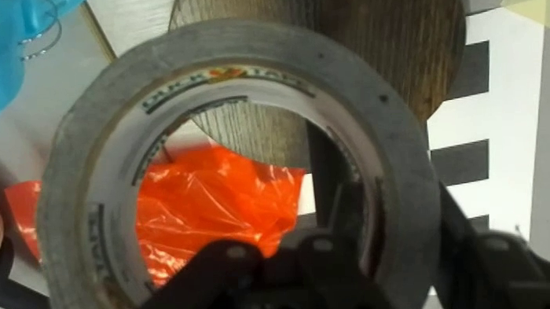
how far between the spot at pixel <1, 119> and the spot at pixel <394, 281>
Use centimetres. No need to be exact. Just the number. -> 31
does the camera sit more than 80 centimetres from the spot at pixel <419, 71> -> no
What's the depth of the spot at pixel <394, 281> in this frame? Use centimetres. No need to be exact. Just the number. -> 14
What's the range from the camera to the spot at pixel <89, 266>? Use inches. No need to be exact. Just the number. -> 6
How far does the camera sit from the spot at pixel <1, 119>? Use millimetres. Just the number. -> 370
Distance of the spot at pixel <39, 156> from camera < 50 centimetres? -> yes
